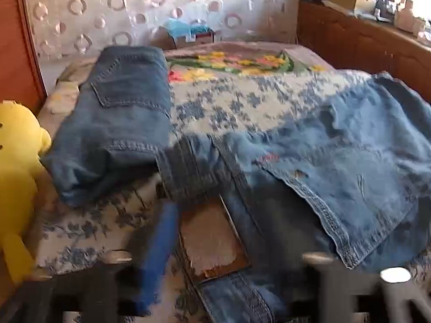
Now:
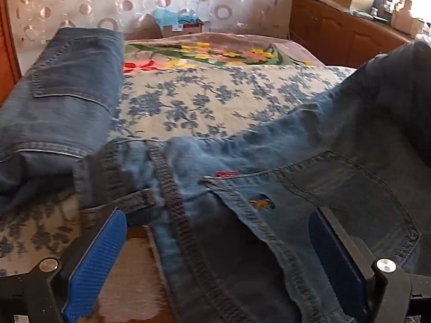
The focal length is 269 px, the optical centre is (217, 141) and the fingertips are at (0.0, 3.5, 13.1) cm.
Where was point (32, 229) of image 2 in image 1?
[114, 212]
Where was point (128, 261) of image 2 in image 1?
[209, 224]
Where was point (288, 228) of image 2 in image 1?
[319, 188]
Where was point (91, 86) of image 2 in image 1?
[150, 95]
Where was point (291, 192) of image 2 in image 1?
[318, 167]
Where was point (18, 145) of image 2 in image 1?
[102, 144]
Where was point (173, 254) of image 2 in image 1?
[241, 215]
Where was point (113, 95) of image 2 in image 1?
[168, 102]
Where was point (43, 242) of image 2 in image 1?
[125, 221]
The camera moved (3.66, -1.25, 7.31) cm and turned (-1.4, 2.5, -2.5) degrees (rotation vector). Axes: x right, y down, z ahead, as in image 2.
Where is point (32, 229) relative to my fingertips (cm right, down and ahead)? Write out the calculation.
Same point in image 1: (114, 212)
Lens distortion: too large to triangulate
Depth by eye ≈ 18.2 cm
Right of the camera ≈ -15.9 cm
Down from the camera ≈ 7.6 cm
Offset = (right, down, depth) − fingertips = (-15.9, 7.6, 18.2) − (0.0, 3.5, 13.1) = (-15.9, 4.1, 5.1) cm
Would closing now pinch that exact spot? no
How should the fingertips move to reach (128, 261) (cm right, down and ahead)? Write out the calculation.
Same point in image 1: (209, 224)
Lens distortion: too large to triangulate
Depth by eye ≈ 15.7 cm
Right of the camera ≈ -5.8 cm
Down from the camera ≈ 7.9 cm
Offset = (right, down, depth) − fingertips = (-5.8, 7.9, 15.7) − (0.0, 3.5, 13.1) = (-5.8, 4.4, 2.6) cm
Would closing now pinch that exact spot? no
